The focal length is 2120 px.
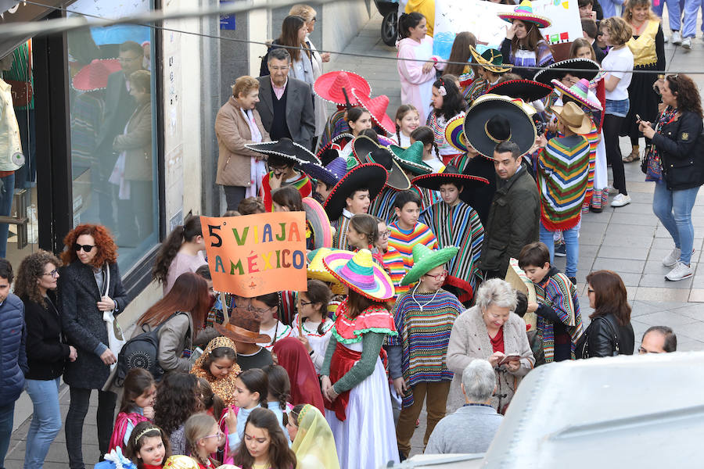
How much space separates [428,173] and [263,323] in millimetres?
5211

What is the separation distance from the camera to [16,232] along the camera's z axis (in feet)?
56.7

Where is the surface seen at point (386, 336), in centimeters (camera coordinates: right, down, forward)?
(23, 68, 1403)

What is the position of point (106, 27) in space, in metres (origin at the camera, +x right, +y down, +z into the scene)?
(-2.21, -1.87, 19.09)

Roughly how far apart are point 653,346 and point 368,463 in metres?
1.98

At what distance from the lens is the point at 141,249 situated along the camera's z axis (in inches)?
850

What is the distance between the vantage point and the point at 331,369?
13539 mm

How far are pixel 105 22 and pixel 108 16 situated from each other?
12946mm

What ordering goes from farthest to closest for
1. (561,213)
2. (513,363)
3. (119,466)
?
1. (561,213)
2. (513,363)
3. (119,466)

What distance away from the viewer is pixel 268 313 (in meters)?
14.1

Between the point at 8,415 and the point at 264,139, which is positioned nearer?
the point at 8,415

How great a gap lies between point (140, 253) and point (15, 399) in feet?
26.7

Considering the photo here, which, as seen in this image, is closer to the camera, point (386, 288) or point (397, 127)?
point (386, 288)

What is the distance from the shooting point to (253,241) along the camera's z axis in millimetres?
14180

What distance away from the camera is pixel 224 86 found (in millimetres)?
26969

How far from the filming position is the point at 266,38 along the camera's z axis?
29.1 meters

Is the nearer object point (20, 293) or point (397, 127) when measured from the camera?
point (20, 293)

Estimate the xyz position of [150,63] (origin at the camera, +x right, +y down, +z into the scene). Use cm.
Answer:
(-206, -175, 2161)

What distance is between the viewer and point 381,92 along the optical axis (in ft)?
116

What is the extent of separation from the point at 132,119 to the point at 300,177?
113 inches

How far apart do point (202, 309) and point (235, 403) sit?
201cm

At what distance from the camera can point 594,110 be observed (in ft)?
70.1

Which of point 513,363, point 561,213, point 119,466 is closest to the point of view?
point 119,466
